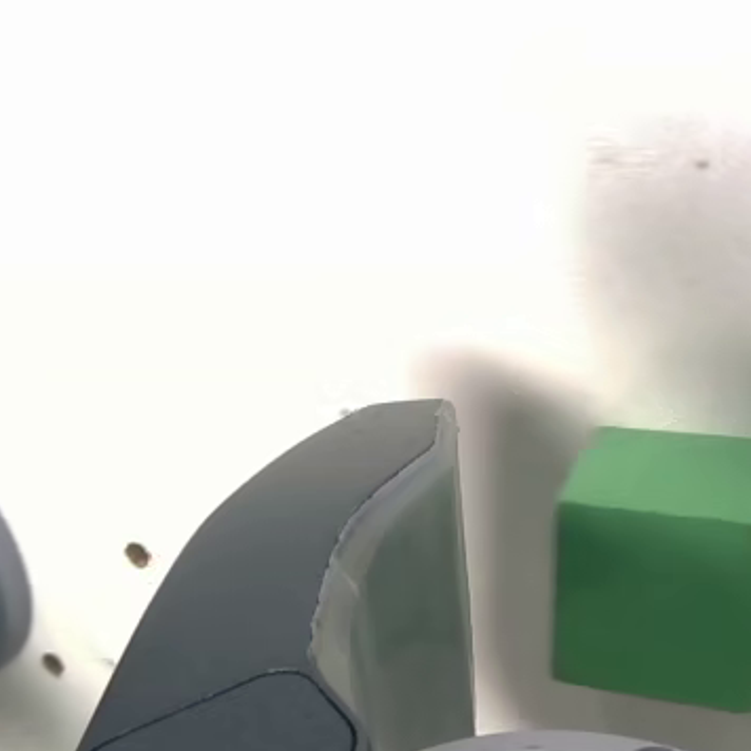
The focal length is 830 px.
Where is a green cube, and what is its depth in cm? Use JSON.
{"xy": [669, 520], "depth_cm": 14.3}
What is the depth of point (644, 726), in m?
0.21
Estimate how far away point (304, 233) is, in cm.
18.5
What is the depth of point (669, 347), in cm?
17.0
